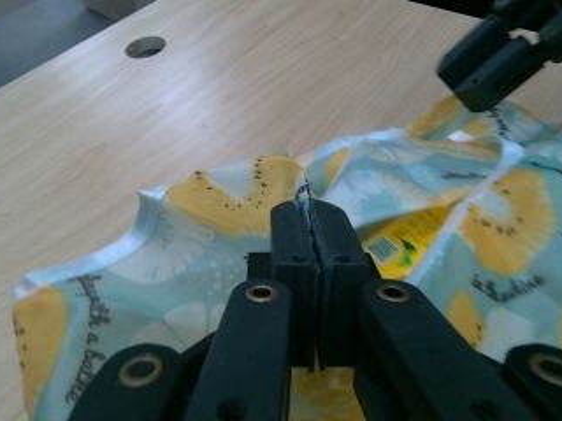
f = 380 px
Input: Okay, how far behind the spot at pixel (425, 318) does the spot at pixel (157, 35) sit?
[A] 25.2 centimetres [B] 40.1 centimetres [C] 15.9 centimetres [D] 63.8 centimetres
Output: B
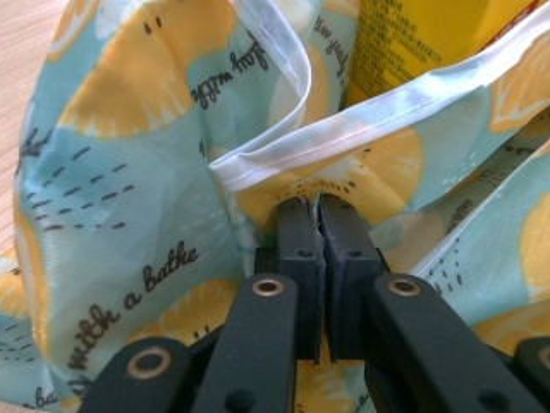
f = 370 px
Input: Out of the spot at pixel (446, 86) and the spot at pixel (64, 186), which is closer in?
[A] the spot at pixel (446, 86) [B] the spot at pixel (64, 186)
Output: B
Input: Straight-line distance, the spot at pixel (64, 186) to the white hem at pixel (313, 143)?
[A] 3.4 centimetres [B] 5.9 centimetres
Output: B
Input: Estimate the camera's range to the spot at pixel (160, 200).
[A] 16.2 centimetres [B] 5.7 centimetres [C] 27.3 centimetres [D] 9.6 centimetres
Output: D
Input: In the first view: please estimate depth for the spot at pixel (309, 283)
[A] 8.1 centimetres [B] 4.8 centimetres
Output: A
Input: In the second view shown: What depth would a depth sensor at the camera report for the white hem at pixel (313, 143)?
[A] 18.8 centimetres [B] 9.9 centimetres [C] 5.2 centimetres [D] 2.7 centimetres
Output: B
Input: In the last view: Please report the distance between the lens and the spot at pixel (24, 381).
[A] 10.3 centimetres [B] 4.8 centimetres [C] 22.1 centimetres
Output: A
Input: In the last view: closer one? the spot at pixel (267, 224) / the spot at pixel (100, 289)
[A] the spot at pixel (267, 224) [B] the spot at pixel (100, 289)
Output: B
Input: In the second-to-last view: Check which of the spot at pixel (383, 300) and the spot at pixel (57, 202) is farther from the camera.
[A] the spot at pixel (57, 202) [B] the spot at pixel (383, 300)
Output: A
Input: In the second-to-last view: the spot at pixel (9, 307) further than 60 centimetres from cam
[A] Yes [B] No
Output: B
